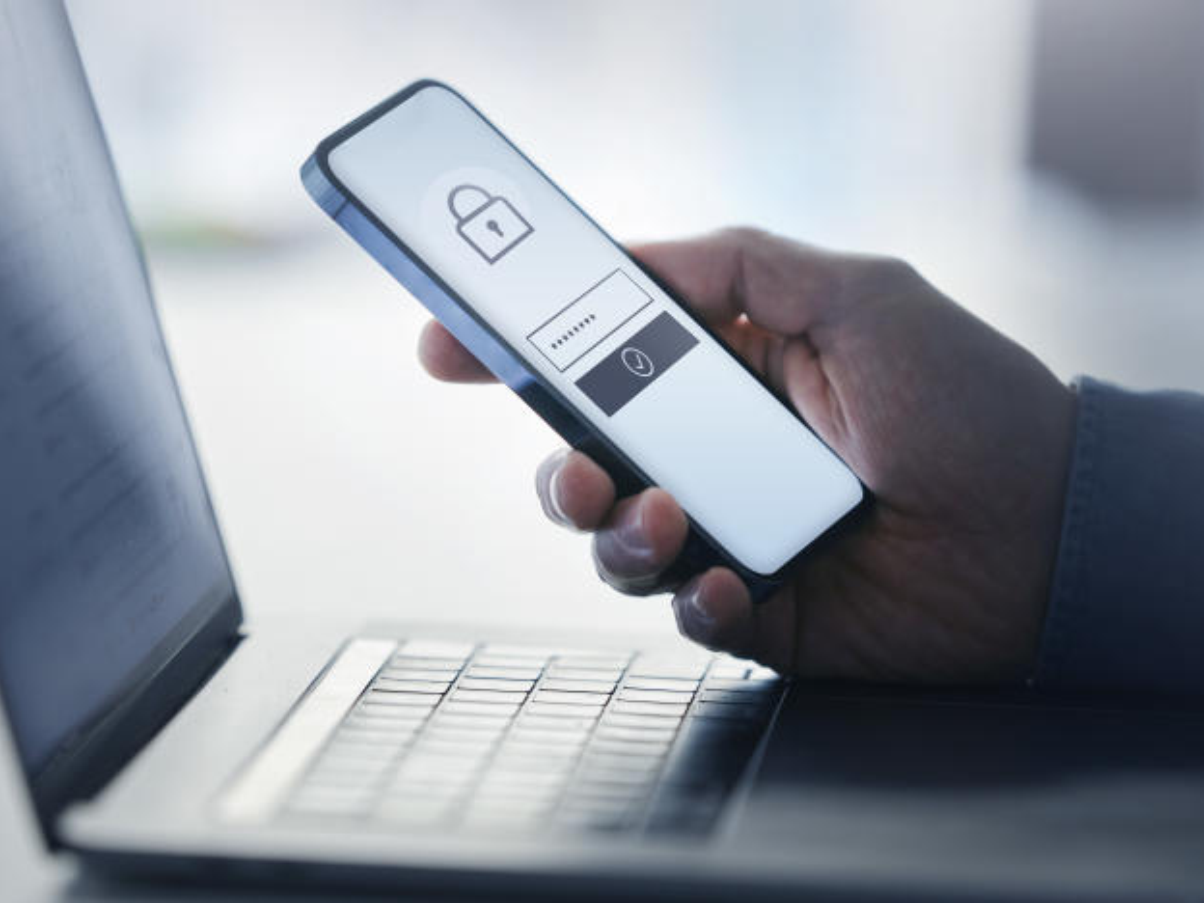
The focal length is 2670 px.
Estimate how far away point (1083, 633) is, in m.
0.604
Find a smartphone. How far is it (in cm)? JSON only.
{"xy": [579, 328], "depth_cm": 65.0}
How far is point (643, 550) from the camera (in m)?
0.626
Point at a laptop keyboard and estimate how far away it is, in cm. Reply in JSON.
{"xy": [537, 741], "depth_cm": 55.5}
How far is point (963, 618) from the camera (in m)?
0.631
